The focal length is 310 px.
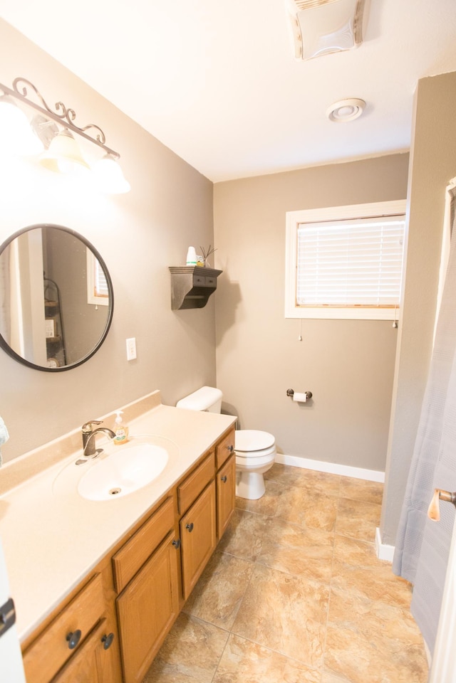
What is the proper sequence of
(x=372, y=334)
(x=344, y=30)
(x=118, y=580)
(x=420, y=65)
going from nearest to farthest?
(x=118, y=580) < (x=344, y=30) < (x=420, y=65) < (x=372, y=334)

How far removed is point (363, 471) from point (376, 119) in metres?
2.47

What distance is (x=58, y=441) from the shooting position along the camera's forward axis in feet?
4.24

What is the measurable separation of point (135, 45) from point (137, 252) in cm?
86

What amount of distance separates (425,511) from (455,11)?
1971 millimetres

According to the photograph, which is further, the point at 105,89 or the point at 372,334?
the point at 372,334

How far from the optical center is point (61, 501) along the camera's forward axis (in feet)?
3.49

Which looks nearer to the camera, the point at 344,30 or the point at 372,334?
the point at 344,30

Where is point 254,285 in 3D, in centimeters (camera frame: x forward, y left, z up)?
(261, -22, 48)

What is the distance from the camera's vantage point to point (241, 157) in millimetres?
2137

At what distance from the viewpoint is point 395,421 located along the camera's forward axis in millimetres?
1619

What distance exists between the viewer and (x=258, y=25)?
43.5 inches

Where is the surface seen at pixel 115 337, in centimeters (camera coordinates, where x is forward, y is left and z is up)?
(161, 60, 2)

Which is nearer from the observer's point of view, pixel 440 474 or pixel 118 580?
pixel 118 580

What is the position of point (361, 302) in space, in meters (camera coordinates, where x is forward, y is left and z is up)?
(2.34, -1.03, 0.30)

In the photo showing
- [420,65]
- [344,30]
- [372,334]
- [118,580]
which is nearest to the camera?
[118,580]

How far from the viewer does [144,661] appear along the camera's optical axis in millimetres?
1071

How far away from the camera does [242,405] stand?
9.22 feet

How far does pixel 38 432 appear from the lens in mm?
1238

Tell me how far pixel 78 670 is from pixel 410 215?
2.08 m

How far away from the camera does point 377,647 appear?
1323 millimetres

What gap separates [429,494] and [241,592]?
3.46 ft

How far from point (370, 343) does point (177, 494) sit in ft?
5.94
